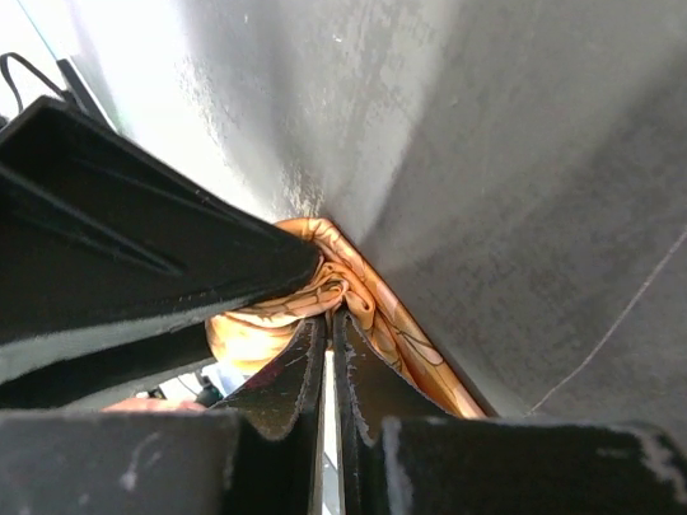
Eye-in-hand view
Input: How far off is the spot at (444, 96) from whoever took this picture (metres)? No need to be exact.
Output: Roughly 0.08 metres.
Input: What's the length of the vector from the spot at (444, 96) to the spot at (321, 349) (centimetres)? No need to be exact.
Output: Looks like 6 centimetres.
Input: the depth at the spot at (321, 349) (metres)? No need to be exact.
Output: The camera is 0.11 metres from the spot at (321, 349).
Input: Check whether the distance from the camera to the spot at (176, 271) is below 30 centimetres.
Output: Yes
